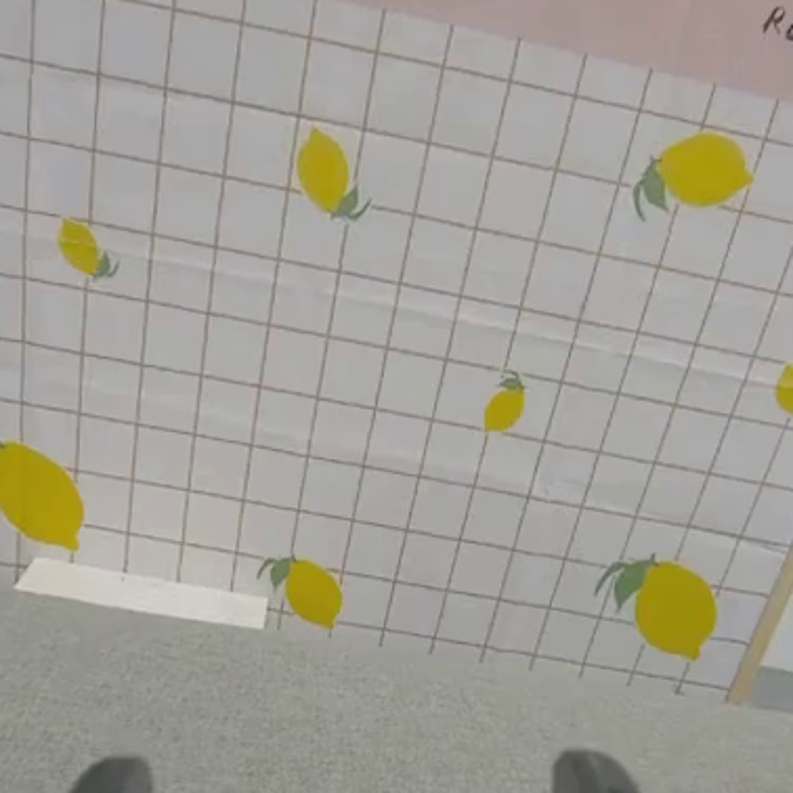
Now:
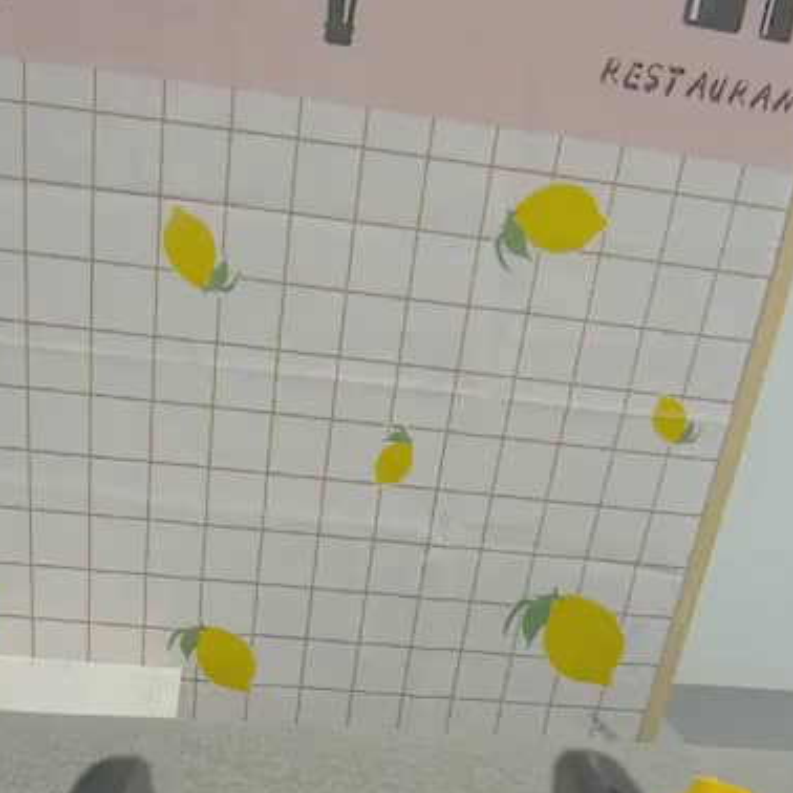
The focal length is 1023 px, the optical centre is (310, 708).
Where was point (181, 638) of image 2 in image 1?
[271, 568]
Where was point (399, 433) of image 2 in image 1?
[513, 379]
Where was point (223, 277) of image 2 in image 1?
[352, 204]
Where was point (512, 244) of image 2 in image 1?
[651, 193]
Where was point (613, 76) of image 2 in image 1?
[776, 26]
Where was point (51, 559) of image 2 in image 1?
[152, 476]
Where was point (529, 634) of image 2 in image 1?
[620, 598]
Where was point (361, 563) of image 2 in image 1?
[459, 509]
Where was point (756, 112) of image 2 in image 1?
out of view
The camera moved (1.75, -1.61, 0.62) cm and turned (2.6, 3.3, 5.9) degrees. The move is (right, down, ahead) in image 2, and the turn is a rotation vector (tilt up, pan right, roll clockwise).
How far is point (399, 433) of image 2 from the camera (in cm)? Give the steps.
In image 1: (513, 379)
Lens distortion: small
Corrected for the turn = (513, 379) rotated by (-2.6, -3.3, -5.9) degrees = (419, 416)
Parallax in x = 419 - 399 = 20 px
Pixels from centre = 419 - 310 = 109 px
Depth = (focal length · move right - pixels from centre · move ahead) / parallax = (1023 · 1.75 - 109 · 0.62) / 20 = (1790.25 - 67.58) / 20 = 1722.67 / 20 = 86.1 cm
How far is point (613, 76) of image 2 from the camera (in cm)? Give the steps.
In image 1: (776, 26)
Lens distortion: too large to triangulate
Depth ≈ 73.8 cm
